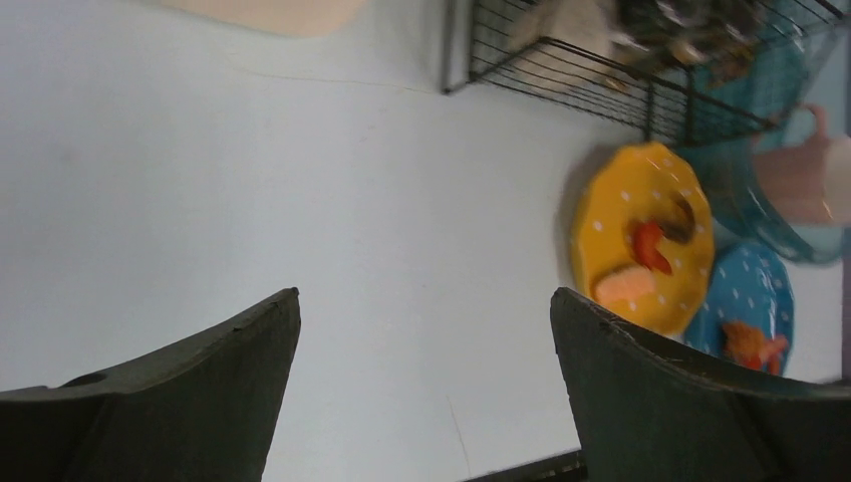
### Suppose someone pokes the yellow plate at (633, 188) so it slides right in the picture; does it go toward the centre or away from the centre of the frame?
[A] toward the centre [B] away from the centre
[B] away from the centre

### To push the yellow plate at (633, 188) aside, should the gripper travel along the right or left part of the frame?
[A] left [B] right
[B] right

